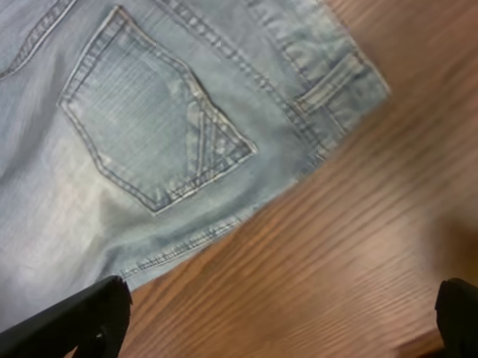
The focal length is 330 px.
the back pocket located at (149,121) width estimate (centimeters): 13.5
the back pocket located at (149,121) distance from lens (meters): 0.254
